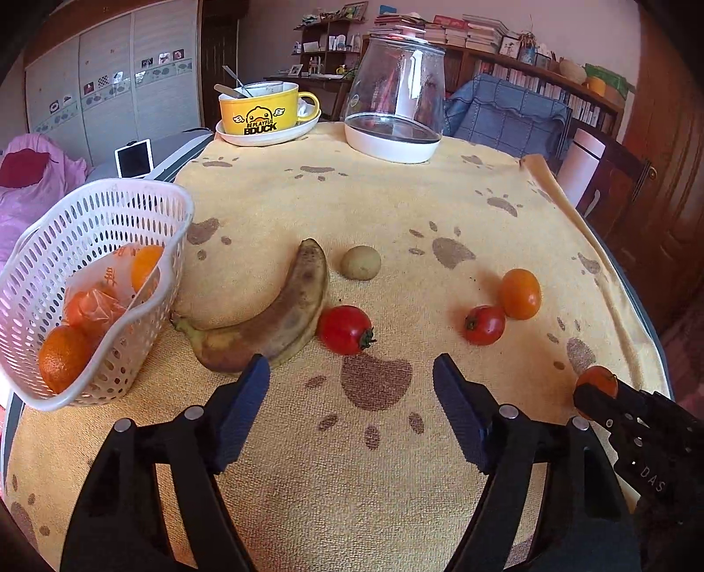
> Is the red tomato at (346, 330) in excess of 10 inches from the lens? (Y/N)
N
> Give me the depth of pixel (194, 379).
around 5.4 inches
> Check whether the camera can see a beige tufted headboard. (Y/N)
N
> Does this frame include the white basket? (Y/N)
Y
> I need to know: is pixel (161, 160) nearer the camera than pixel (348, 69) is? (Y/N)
Y
